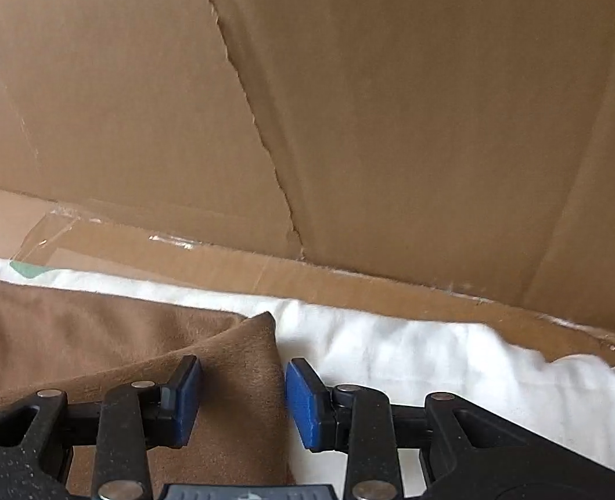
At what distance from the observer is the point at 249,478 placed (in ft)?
0.40

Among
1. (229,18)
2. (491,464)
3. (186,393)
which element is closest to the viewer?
(491,464)

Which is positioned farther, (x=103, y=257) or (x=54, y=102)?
(x=103, y=257)

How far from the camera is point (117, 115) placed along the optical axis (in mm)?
204

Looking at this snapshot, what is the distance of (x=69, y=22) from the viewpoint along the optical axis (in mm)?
166

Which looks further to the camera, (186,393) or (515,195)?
(515,195)

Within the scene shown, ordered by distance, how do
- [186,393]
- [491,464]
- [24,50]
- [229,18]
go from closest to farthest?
[491,464], [186,393], [229,18], [24,50]

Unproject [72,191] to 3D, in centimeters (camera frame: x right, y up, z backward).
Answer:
(-17.3, 4.5, -28.3)

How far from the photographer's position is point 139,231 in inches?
10.65

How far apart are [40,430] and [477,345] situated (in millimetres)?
158

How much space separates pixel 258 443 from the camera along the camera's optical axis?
12.9 centimetres

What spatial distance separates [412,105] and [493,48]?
0.116 feet

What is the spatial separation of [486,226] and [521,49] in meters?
0.08

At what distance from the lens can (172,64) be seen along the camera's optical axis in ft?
0.53

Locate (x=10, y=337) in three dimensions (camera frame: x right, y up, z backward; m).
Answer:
(-0.160, -0.048, -0.190)

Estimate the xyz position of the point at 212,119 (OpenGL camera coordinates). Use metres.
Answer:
(-0.040, 0.057, -0.178)

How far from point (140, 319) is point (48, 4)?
0.552 feet

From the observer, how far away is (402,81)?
127mm

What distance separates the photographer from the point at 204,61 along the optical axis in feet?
0.51

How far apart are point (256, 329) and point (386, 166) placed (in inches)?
3.03

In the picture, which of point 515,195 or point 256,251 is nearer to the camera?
point 515,195

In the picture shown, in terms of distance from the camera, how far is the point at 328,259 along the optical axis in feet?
0.73

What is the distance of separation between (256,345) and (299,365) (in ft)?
0.07
